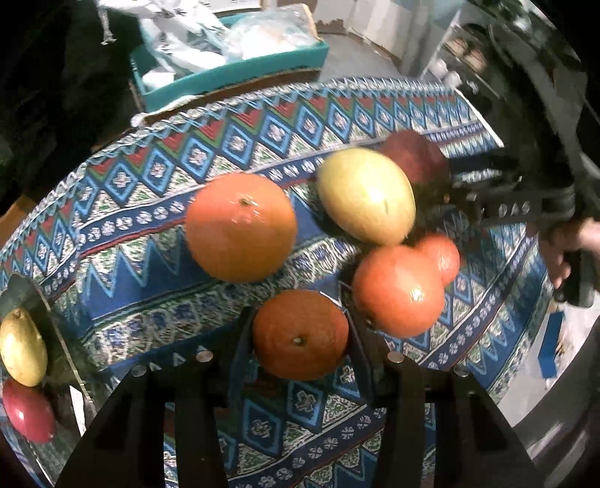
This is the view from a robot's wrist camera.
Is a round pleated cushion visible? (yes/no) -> No
Give me the range from the camera to the yellow mango at 366,205. -> About 13.4 centimeters
Give the pixel coordinates of a red apple. -> 413,158
At which pixel can you see the patterned tablecloth, and how far away, in centimeters? -> 233,146, 18.0 centimeters
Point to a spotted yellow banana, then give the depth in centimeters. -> Not found
Find the depth of point 240,225. -> About 11.1 centimeters
